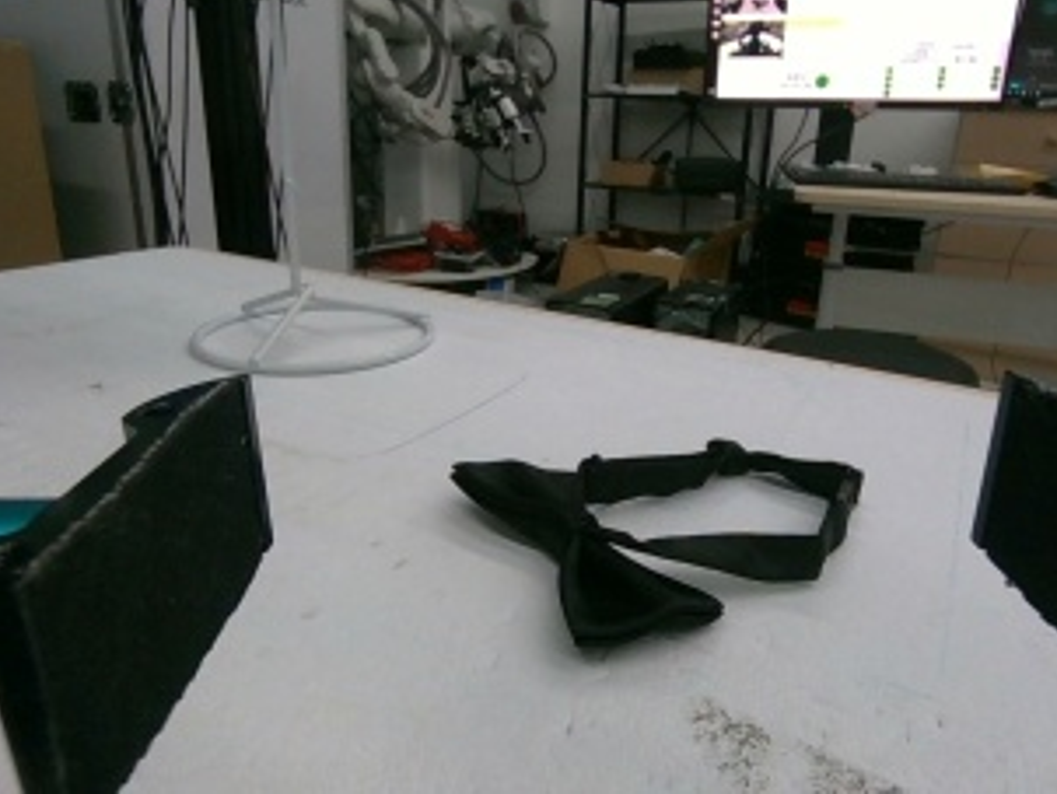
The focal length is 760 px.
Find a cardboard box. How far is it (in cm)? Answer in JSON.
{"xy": [691, 257], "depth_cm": 261.0}
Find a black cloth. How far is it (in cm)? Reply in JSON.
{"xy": [624, 603], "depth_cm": 20.0}
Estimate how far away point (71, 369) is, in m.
0.391
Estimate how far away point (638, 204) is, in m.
3.406
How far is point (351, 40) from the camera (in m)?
2.705
